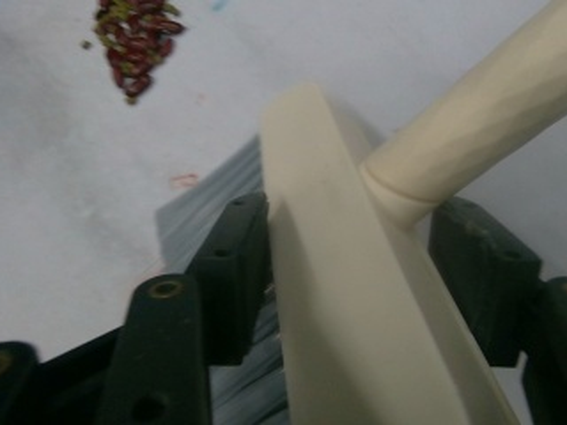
The distance between the camera and the point at <564, 149> comes out to five inches.
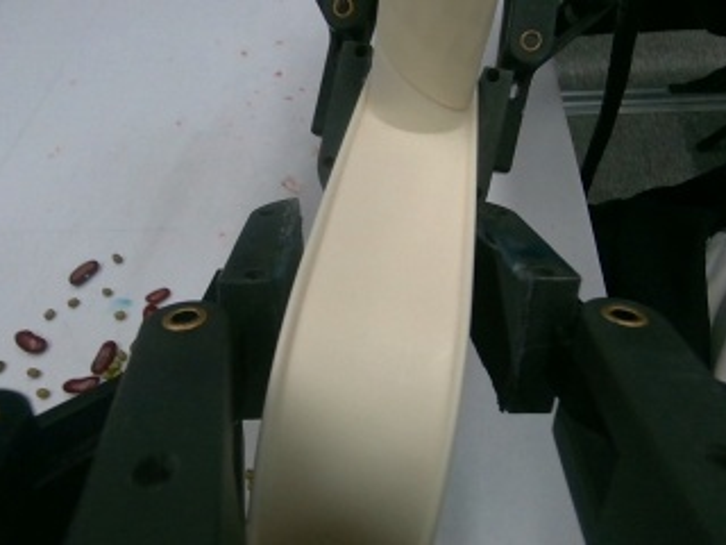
The distance between the camera and the point at <221, 110> comes out to twelve inches.
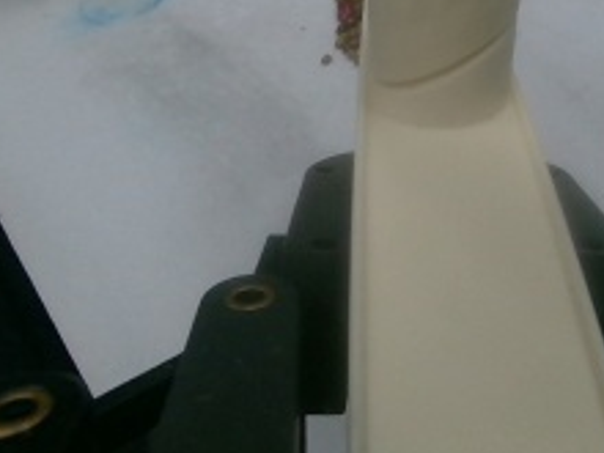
The distance between the camera and the point at <377, 144> comes out to four inches.
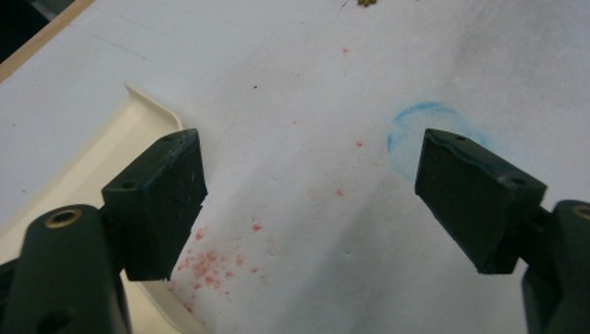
The distance between the camera and the point at <59, 161> comes out to nine inches.
